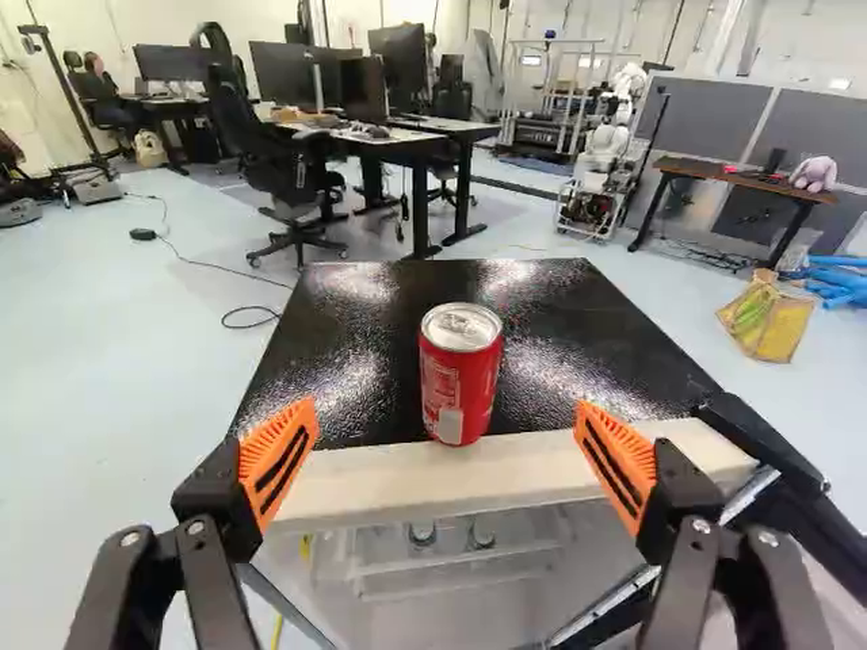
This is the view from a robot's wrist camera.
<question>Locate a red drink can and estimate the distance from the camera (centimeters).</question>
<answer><461, 381>, 22 cm</answer>
